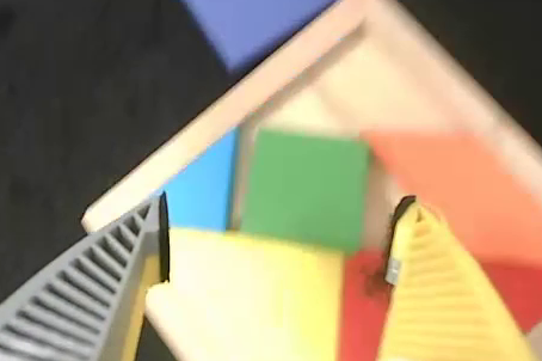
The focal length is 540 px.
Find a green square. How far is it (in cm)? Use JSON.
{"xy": [306, 195], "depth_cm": 17.1}
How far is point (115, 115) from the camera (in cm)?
18.9
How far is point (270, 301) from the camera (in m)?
0.168
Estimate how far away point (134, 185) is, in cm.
18.0
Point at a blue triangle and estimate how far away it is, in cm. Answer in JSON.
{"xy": [199, 195], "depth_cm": 17.6}
